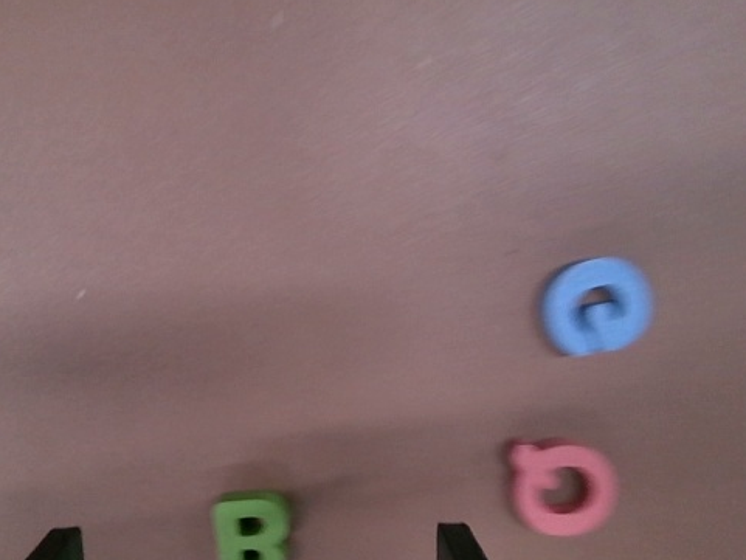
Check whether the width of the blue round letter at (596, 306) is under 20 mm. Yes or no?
no
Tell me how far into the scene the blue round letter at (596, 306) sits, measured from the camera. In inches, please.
8
